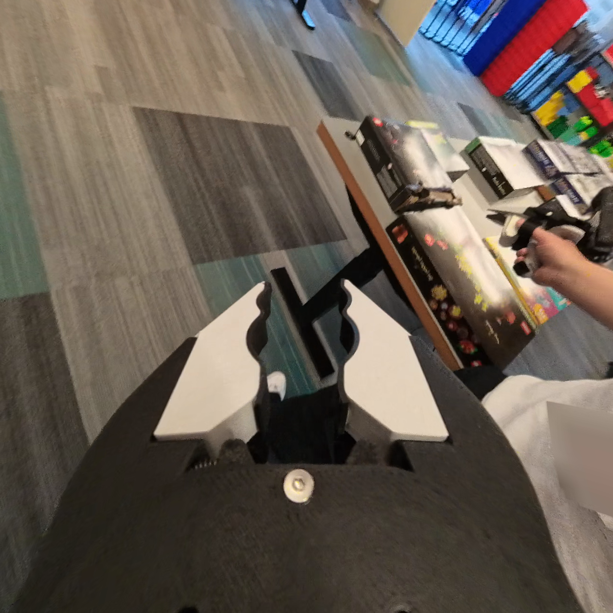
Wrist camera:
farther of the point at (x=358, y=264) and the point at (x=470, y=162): The point at (x=470, y=162)
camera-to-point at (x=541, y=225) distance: 46 centimeters
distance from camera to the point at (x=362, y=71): 262 centimeters
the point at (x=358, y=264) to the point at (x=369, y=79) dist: 290 centimeters
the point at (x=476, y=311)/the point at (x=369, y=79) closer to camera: The point at (x=476, y=311)
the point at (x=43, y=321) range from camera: 82 centimeters
